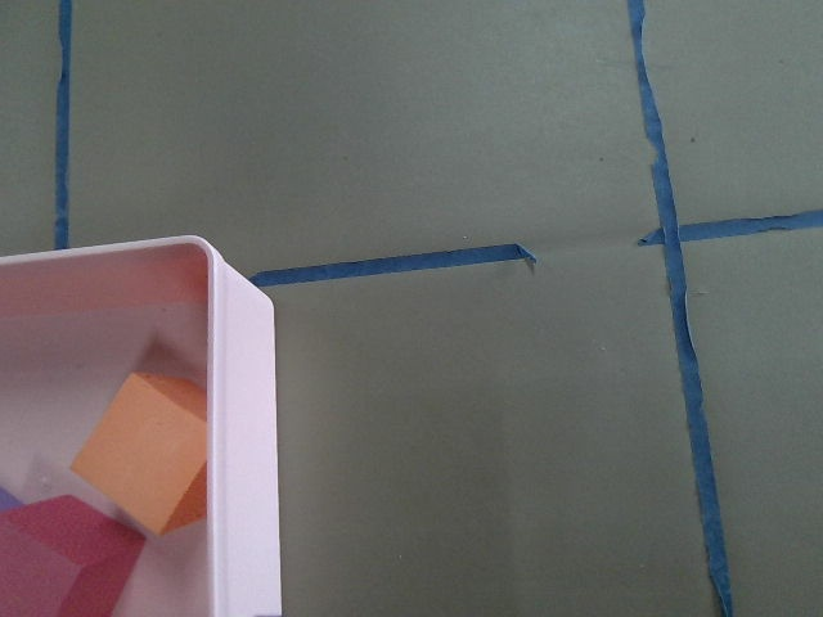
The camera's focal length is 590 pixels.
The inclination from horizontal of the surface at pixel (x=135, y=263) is 87 deg.
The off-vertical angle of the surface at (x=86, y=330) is 89 deg.
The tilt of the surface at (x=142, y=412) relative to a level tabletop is 0 deg.
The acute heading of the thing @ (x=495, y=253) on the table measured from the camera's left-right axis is 4 deg.
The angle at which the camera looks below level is 79 deg.
